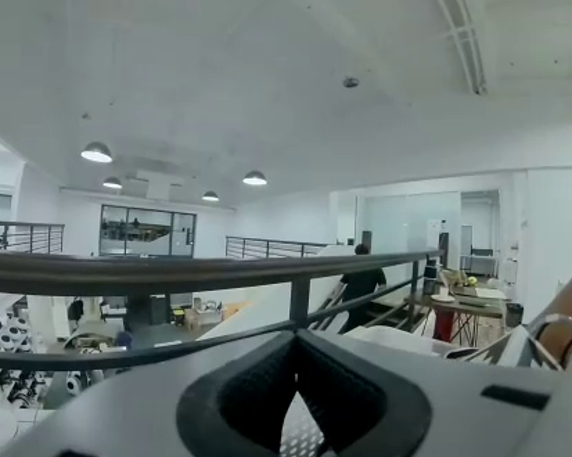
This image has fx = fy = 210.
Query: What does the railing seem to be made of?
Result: It seems to be made of dark painted metal.
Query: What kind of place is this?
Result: It is a bright, white-walled indoor workspace with an upper level overlooking a lower area.
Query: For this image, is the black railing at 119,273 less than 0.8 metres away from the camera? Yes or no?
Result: Yes.
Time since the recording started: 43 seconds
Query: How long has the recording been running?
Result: 43 seconds
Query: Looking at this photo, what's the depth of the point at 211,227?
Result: 6.19 metres.
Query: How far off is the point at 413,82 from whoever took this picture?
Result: 2.50 metres.
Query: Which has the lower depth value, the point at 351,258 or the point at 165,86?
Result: The point at 351,258.
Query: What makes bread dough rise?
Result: Yeast
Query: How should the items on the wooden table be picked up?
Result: Gently, one at a time
